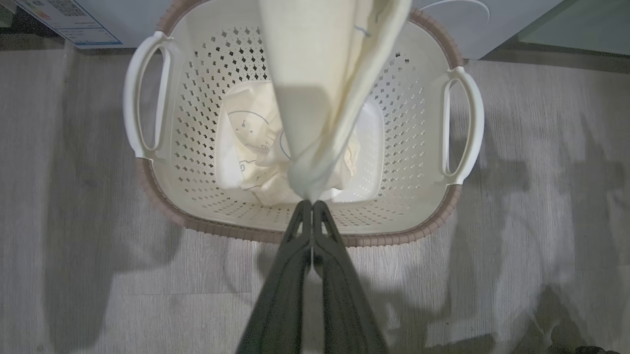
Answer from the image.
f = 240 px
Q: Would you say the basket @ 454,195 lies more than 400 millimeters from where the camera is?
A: No.
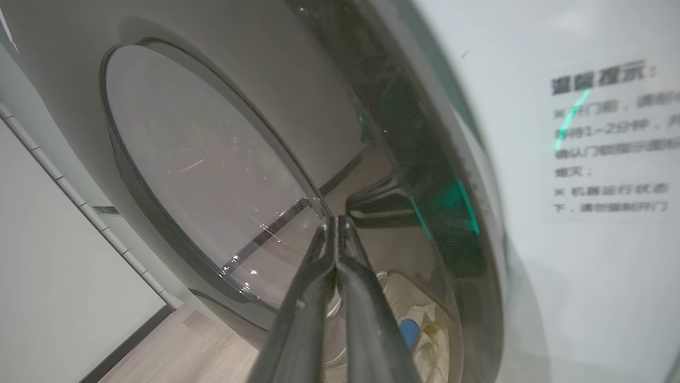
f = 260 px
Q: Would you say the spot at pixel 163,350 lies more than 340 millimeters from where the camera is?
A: Yes.
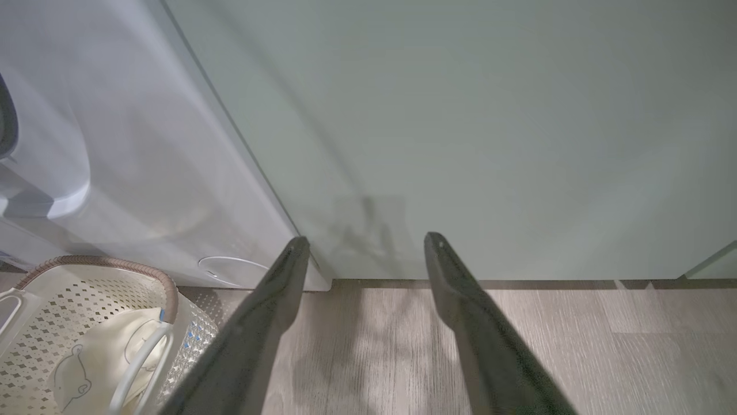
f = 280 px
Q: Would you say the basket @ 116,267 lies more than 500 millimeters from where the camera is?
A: No.
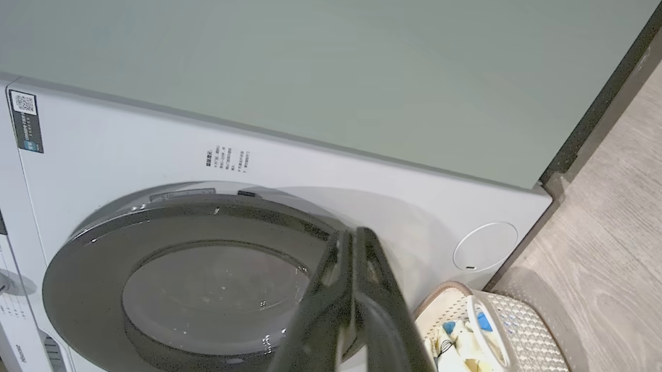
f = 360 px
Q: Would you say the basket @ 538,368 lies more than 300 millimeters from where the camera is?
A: Yes.
